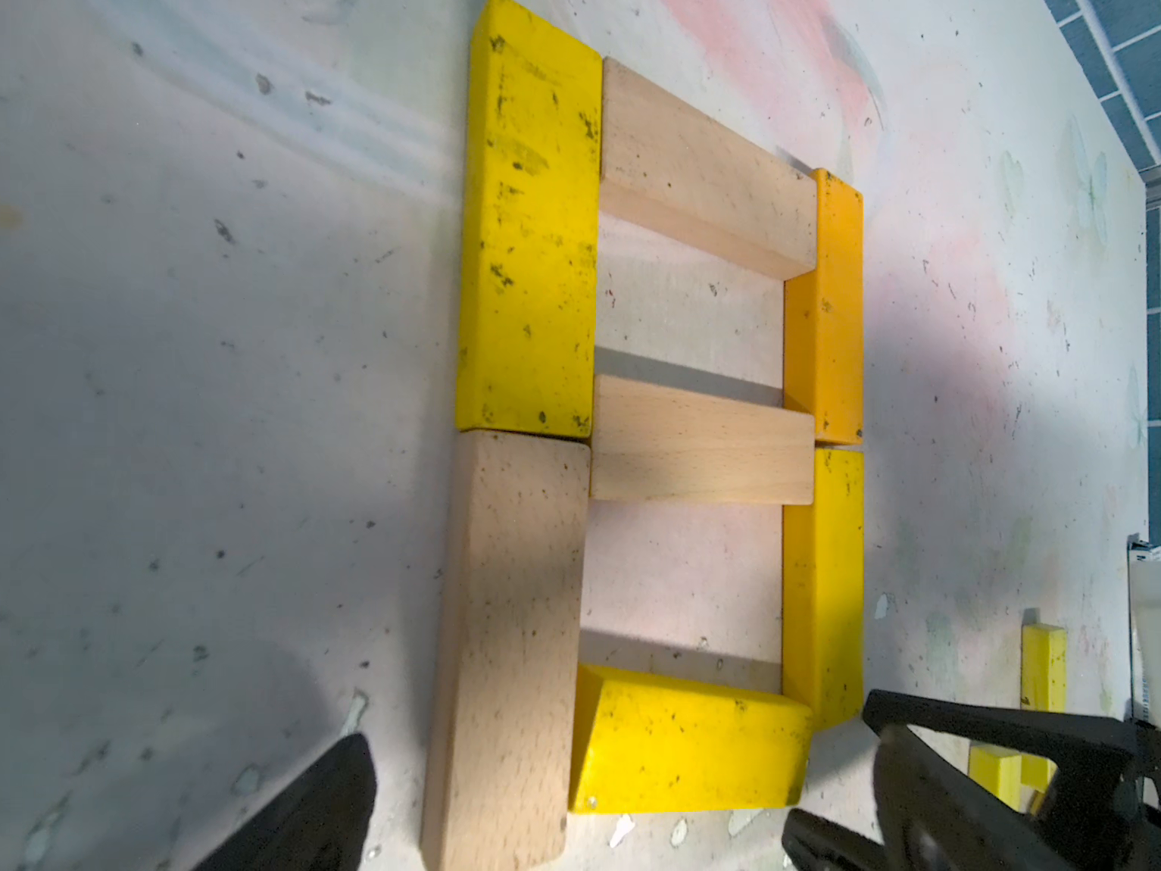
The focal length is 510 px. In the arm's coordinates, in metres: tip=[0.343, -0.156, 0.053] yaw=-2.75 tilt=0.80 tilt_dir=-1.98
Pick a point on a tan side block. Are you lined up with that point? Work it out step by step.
Tan side block: at (501, 653)
Spot straight below the gripper: (554, 691)
Gap right in the picture ≈ -0.013 m
Gap up in the picture ≈ 0.011 m
Picture right, in the arm's axes = (cos(yaw), sin(yaw)) = (cos(-2.75), sin(-2.75)) = (-0.924, -0.382)
Picture up, in the arm's axes = (-sin(yaw), cos(yaw)) = (0.382, -0.924)
Move = gap right × picture right + gap up × picture up = -0.013 × (-0.924, -0.382) + 0.011 × (0.382, -0.924) = (0.016, -0.005) m
Goal = tip + move = (0.343, -0.156) + (0.016, -0.005) = (0.359, -0.161) m
Length of the move = √(0.016² + (-0.005)²) = 0.017 m
Lined up (within 0.02 m)? 0.017 < 0.02, so yes
